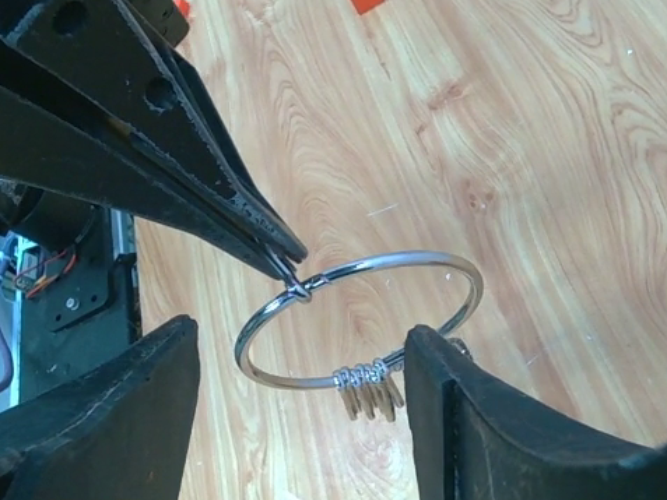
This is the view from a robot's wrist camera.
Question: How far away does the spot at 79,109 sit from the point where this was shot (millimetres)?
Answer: 135 millimetres

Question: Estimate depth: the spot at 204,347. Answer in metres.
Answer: 0.434 metres

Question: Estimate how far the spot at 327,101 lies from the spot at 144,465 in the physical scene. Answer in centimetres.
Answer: 41.1 centimetres

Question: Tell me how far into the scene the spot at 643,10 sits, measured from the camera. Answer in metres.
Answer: 0.391 metres

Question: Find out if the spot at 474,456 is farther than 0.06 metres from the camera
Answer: yes

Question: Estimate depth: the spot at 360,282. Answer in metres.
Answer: 0.399 metres

